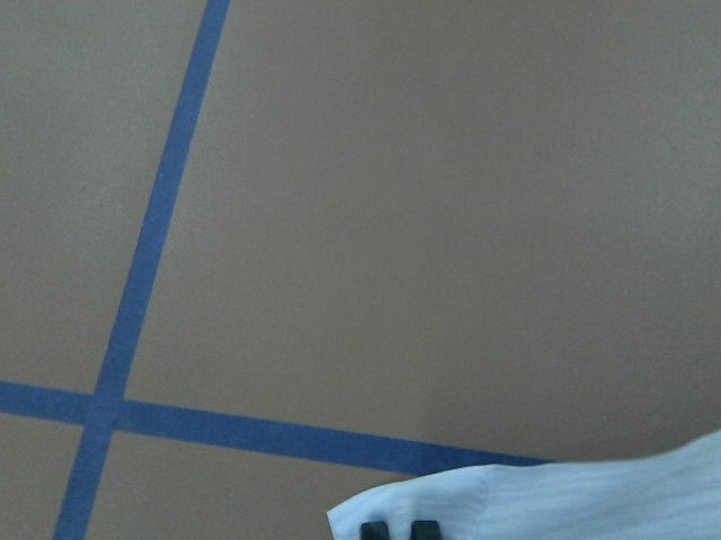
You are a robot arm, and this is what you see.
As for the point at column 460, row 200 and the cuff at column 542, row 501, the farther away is the point at column 460, row 200.
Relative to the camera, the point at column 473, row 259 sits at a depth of 18 cm.
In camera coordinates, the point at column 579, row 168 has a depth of 19 cm.
